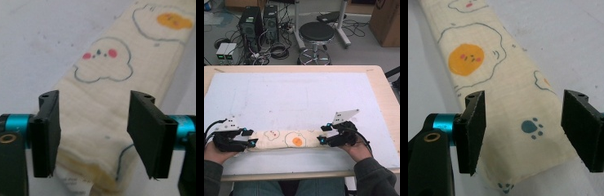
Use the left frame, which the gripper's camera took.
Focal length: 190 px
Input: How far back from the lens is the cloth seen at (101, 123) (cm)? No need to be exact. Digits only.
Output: 12
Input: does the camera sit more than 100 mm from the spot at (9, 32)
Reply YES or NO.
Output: YES
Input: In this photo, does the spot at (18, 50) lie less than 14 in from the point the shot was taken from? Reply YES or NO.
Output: YES
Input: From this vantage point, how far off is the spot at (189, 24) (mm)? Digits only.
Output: 212
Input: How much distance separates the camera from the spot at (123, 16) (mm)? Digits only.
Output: 204
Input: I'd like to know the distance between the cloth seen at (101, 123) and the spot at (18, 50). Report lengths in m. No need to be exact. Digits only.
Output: 0.12
